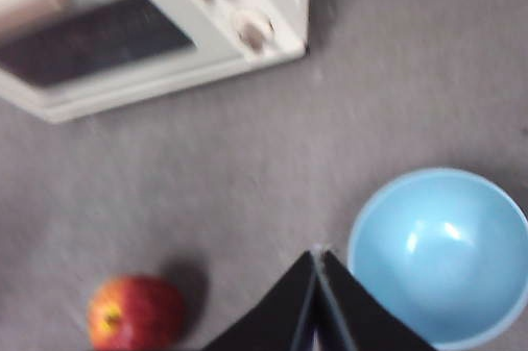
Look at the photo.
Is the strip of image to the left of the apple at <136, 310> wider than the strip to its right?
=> No.
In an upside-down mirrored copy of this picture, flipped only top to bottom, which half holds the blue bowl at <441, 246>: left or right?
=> Right.
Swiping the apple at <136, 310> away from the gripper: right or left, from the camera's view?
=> Left.
